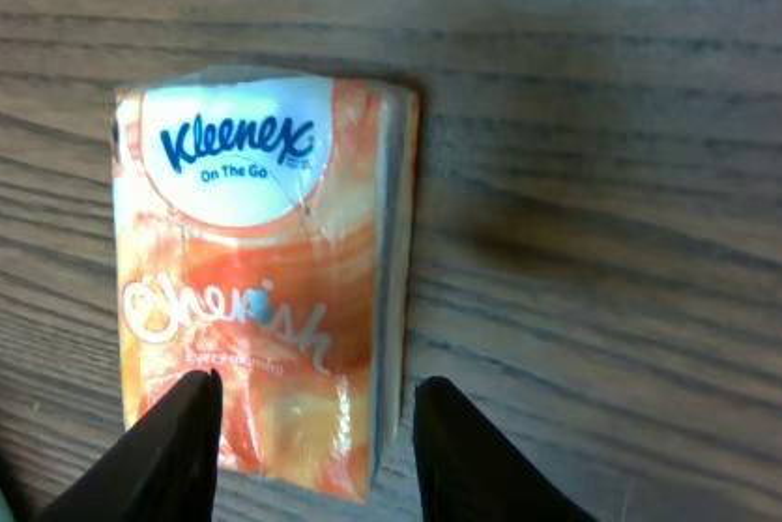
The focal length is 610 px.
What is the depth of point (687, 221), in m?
0.11
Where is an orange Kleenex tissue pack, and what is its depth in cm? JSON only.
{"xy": [262, 279], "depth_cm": 10.4}
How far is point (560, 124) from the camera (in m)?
0.11
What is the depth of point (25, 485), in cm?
16.6
